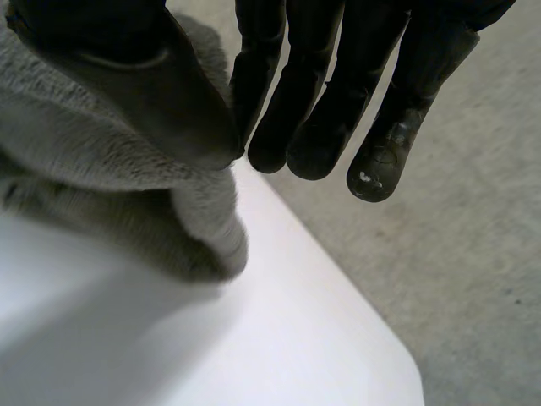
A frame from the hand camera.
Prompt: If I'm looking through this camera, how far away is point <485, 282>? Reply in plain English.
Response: Around 58.3 centimetres.

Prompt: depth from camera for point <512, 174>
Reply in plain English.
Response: About 54.5 centimetres.

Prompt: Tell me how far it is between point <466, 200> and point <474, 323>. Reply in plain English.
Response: ~22.6 centimetres

